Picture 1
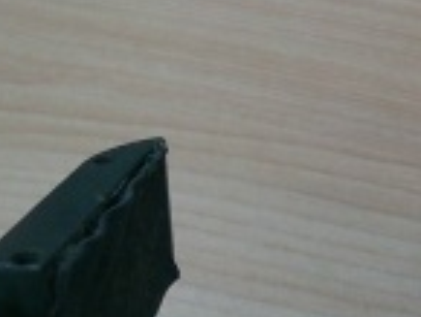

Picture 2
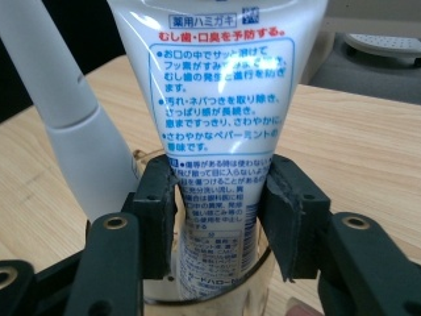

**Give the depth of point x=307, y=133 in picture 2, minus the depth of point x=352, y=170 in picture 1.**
4.2 inches

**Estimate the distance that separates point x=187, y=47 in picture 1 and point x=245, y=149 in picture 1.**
~2.2 inches

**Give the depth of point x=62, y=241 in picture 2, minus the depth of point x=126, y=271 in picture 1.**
5.4 inches

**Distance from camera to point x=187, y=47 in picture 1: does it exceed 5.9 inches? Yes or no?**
yes

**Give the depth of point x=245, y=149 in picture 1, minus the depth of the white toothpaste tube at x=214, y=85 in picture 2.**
5.1 inches

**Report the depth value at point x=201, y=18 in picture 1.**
~10.0 inches

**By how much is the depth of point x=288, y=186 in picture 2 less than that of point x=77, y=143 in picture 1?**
5.5 inches

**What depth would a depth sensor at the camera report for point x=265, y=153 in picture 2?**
~3.3 inches

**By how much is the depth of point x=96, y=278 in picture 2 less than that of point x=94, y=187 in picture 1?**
1.4 inches

